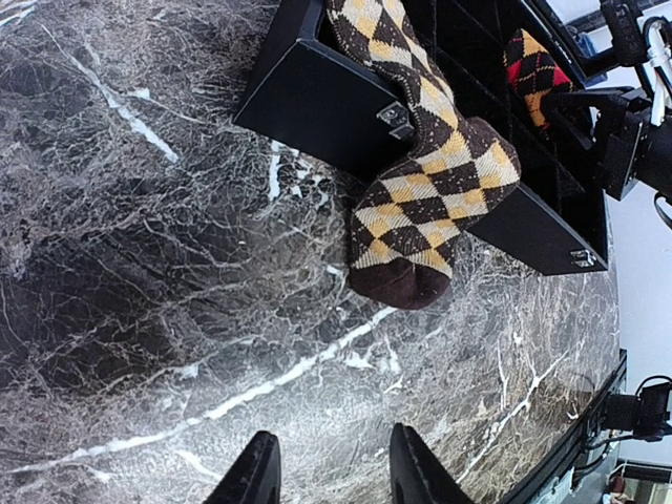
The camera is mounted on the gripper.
Q: Using clock directions with 12 straight ahead, is the sock at pixel (460,168) nearer 9 o'clock or 3 o'clock for someone in front of the camera facing it?
A: 9 o'clock
Q: To make the marble bump the sock at pixel (460,168) by a sideways shove, should the shove go leftward or rightward, as the camera sees it?
A: Rightward
Q: With x increasing rightward in the image, would sorting the list [the metal latch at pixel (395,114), the marble] by ascending x leave it unchanged?
A: No
Q: Suppose the picture is drawn on a screen starting at its top row. Which shows up first, the sock at pixel (460,168) or the marble?
A: The sock
